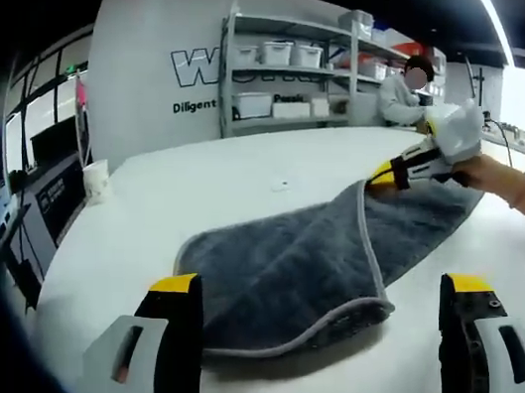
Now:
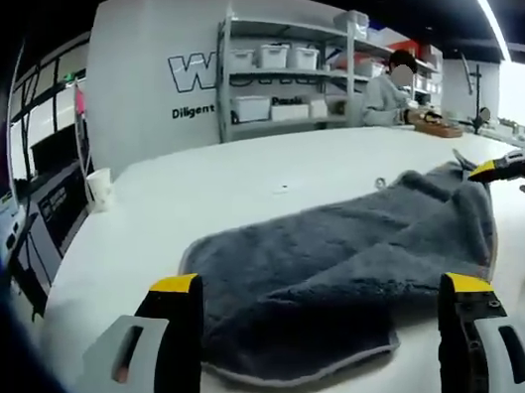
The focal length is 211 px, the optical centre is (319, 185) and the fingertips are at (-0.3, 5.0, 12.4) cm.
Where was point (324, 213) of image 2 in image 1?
[323, 212]
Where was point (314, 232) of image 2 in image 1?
[313, 231]
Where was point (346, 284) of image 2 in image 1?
[342, 283]
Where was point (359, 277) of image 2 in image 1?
[356, 276]
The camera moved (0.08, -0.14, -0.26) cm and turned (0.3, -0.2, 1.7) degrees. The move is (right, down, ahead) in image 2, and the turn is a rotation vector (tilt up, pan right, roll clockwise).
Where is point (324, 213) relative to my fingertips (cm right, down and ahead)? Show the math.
Match in image 1: (323, 212)
Lens distortion: small
With the camera's turn undone = (323, 212) rotated by (-0.3, 0.2, -1.7) degrees = (325, 213)
Parallax in x = 325 - 324 = 1 px, too small to triangulate
Estimated depth ≈ 30.5 cm
Right of the camera ≈ 0.6 cm
Down from the camera ≈ 4.2 cm
Offset = (right, down, depth) - fingertips = (0.6, 4.2, 30.5) - (-0.3, 5.0, 12.4) = (0.9, -0.8, 18.1) cm
Between the fingers? no
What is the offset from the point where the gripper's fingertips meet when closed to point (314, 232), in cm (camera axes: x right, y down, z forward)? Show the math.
Match in image 1: (313, 231)
Lens distortion: small
With the camera's turn undone = (313, 231) rotated by (-0.3, 0.2, -1.7) degrees = (315, 232)
Parallax in x = 315 - 314 = 1 px, too small to triangulate
Estimated depth ≈ 26.0 cm
Right of the camera ≈ -0.7 cm
Down from the camera ≈ 6.0 cm
Offset = (right, down, depth) - fingertips = (-0.7, 6.0, 26.0) - (-0.3, 5.0, 12.4) = (-0.4, 1.0, 13.6) cm
Between the fingers? no
